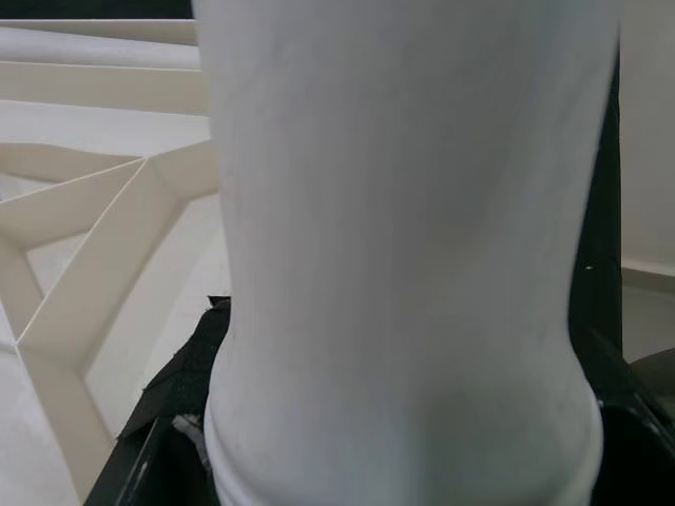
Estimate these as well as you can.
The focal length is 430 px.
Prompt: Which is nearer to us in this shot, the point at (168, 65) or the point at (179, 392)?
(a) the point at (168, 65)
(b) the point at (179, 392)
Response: b

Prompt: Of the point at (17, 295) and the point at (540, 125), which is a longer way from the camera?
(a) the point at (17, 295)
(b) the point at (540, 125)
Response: a

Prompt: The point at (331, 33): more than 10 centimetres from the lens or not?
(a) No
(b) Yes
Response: a

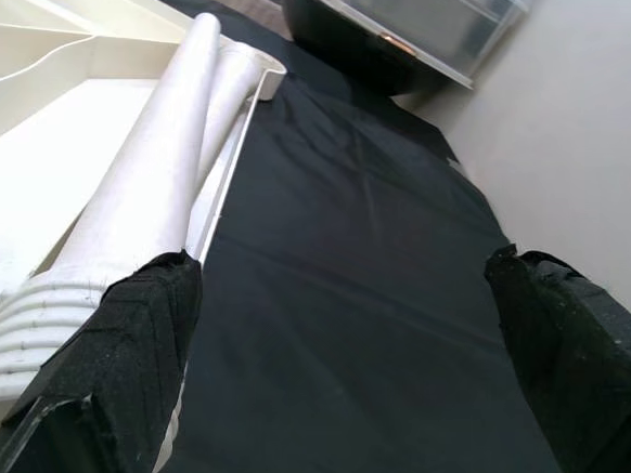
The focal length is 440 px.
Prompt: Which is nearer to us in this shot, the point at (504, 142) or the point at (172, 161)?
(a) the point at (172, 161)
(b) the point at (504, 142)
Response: a

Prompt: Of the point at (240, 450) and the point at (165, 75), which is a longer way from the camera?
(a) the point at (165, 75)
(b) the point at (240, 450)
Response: a

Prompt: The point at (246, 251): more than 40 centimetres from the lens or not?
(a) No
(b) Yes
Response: a

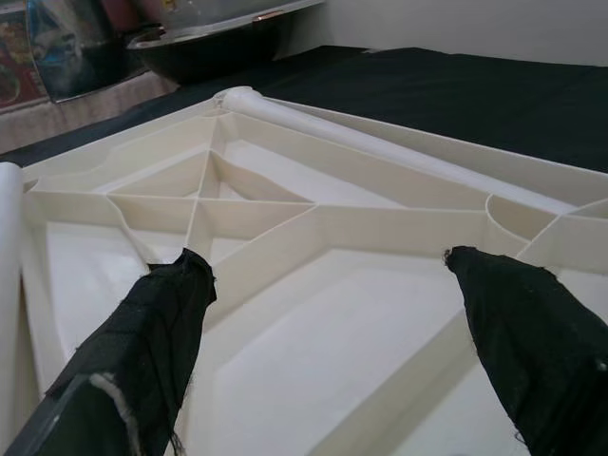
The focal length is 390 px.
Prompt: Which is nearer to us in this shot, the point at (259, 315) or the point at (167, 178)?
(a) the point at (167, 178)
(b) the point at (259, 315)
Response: b

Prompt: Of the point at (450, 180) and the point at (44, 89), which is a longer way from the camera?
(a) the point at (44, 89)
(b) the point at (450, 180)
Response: a

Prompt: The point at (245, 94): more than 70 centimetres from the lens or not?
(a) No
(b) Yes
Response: a

